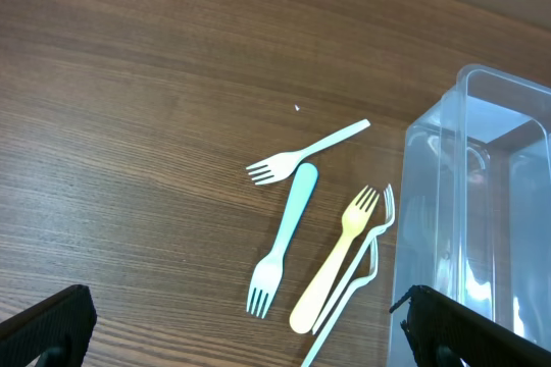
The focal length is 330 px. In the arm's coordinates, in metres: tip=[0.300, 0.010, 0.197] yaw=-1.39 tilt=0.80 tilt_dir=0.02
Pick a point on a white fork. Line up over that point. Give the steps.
White fork: at (276, 167)
Going straight down, the gripper lands at: (209, 299)
Error right in the image ≈ 0.061 m
Error up in the image ≈ 0.128 m
Image right, in the arm's axes = (cos(yaw), sin(yaw)) = (cos(-1.39), sin(-1.39)) = (0.180, -0.984)
Image up, in the arm's axes = (-sin(yaw), cos(yaw)) = (0.984, 0.180)
Move = error right × image right + error up × image up = 0.061 × (0.180, -0.984) + 0.128 × (0.984, 0.180) = (0.137, -0.037) m
Goal = tip + move = (0.300, 0.010) + (0.137, -0.037) = (0.437, -0.027) m
Distance to move = √(0.137² + (-0.037)²) = 0.142 m
Lined up before the move (within 0.02 m)? 0.142 ≥ 0.02, so no
